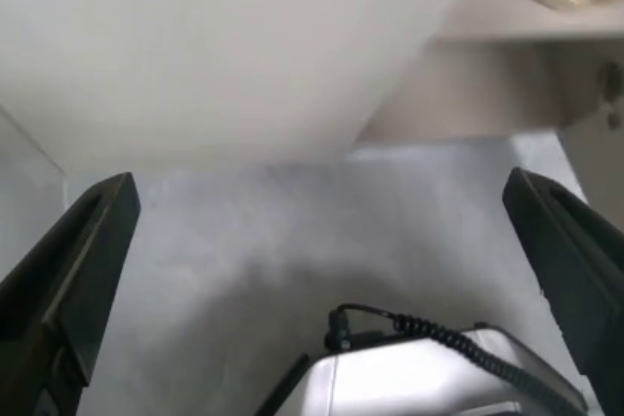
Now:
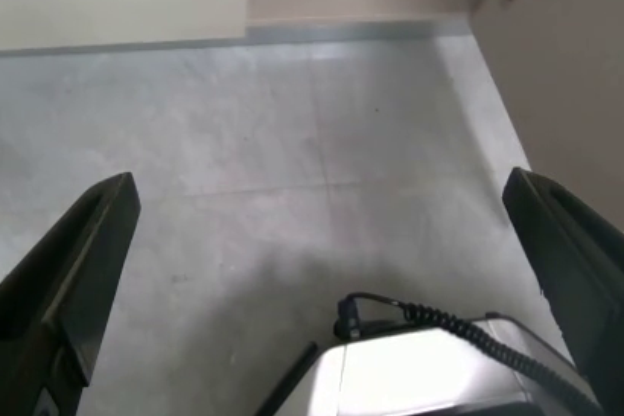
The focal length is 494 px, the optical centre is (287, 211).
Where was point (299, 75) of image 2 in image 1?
[382, 182]
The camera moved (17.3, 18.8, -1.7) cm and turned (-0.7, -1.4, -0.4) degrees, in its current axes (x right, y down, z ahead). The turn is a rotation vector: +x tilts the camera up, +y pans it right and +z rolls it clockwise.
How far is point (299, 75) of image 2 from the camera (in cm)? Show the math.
Match in image 1: (382, 182)
Lens distortion: small
With the camera's turn undone = (382, 182) rotated by (0.7, 1.4, 0.4) degrees = (395, 176)
Shift in y = 176 - 75 = 101 px
Pixels from centre = 176 - 211 = -35 px
Depth = (focal length * move down - pixels from centre * move ahead) / shift = (494 * 18.8 - (-35) * (-1.7)) / 101 = (9287.2 - 59.5) / 101 = 9227.7 / 101 = 91.4 cm
